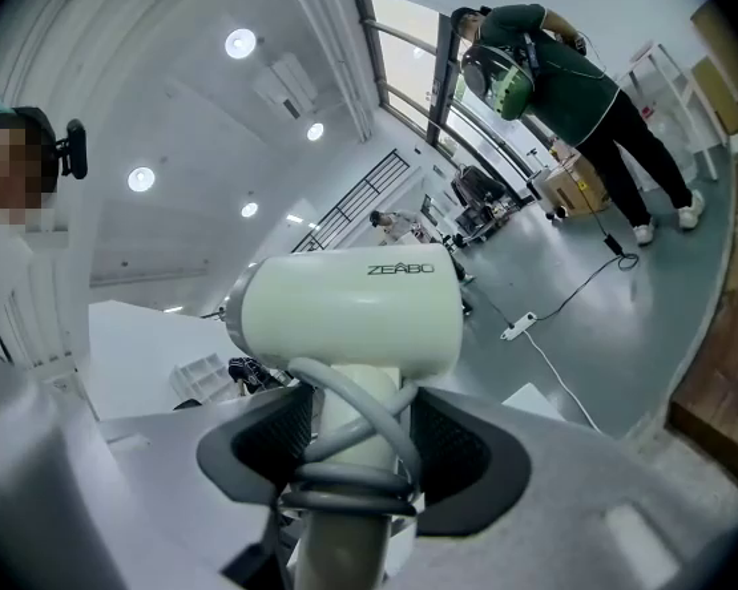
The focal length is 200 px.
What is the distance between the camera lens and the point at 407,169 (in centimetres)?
536.0

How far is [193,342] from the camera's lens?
2.962 metres

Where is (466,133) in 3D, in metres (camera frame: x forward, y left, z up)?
(2.988, -1.896, 3.081)

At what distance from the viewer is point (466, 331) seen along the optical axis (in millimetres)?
1624

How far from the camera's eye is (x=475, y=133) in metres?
2.792

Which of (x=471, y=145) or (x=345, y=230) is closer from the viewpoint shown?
(x=471, y=145)

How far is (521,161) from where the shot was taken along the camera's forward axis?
7.977 ft

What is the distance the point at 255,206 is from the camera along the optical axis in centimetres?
483.0

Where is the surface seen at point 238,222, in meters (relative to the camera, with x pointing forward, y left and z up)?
(5.521, 4.201, 2.324)

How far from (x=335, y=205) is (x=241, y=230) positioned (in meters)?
3.349

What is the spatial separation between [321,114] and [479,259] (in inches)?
208.35

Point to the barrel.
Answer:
(354,312)

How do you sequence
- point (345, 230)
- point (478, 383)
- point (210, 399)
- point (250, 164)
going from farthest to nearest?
point (345, 230)
point (250, 164)
point (210, 399)
point (478, 383)

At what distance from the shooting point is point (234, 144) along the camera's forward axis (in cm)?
333.4

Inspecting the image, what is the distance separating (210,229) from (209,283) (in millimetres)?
2727

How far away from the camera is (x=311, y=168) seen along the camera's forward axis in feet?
18.499

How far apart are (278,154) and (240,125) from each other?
1503mm

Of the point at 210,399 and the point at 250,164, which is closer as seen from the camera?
the point at 210,399
